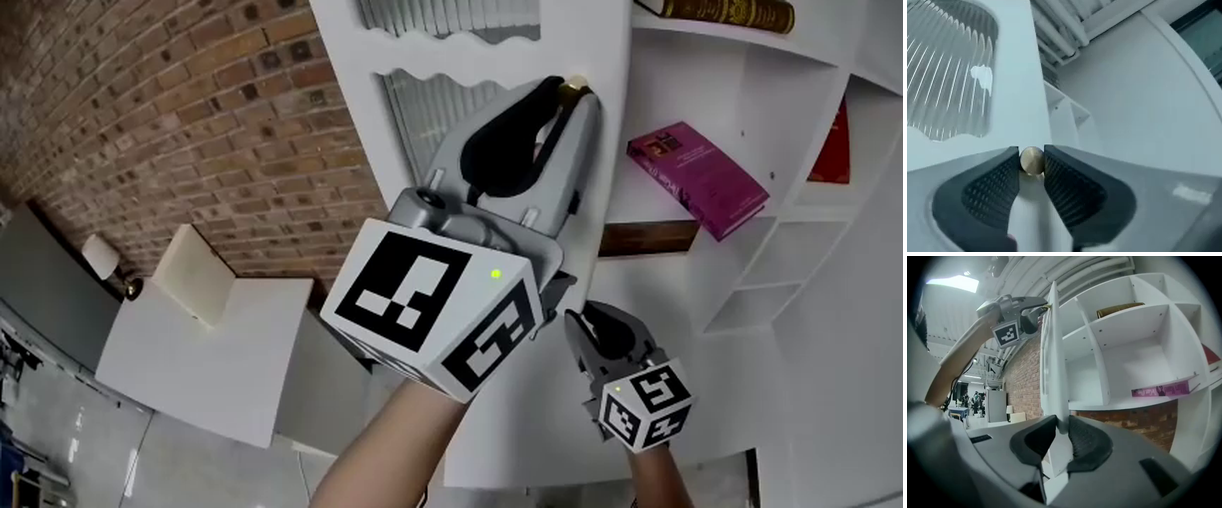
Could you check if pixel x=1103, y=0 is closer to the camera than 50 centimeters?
nope
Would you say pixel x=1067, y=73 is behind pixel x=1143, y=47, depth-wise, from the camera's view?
yep
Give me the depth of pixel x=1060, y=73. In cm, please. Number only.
152.2
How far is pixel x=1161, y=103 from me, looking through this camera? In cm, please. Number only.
101.8
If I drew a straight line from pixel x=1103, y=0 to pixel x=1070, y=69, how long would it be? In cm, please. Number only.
78.3
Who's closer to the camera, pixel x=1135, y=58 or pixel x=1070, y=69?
pixel x=1135, y=58
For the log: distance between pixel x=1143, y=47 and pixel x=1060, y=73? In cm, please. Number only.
83.5
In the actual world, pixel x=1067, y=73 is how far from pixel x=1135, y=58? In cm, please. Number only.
66.1
